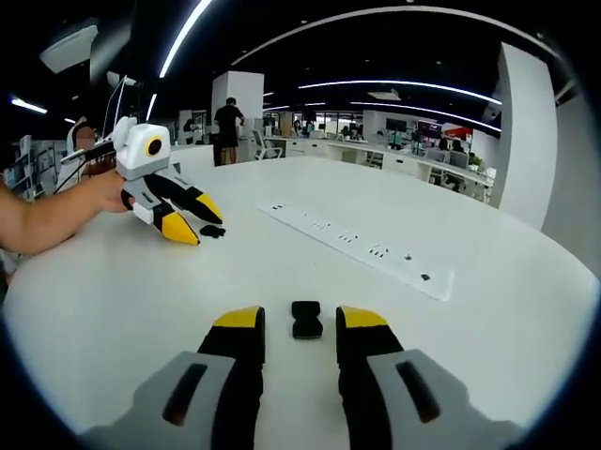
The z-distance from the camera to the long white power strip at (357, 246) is 0.7ft.
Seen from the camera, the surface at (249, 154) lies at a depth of 11.7ft.
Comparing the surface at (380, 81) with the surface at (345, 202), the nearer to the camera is the surface at (345, 202).
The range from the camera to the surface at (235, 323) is 0.3ft.
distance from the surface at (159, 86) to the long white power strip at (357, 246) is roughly 19.3ft
